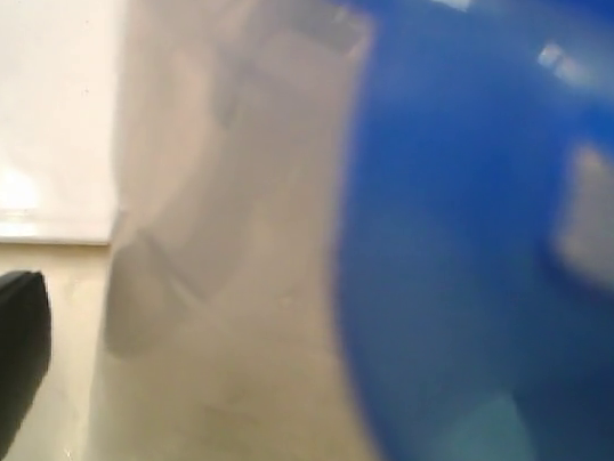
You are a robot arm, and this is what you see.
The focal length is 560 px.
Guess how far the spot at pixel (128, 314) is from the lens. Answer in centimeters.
19.1 cm
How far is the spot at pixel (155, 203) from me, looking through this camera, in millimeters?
222 mm
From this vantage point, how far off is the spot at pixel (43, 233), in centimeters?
19.6 cm
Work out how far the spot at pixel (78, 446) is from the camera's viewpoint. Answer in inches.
6.4 in
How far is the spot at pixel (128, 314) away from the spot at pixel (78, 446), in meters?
0.043 m
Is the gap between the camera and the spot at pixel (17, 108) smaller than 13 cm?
no
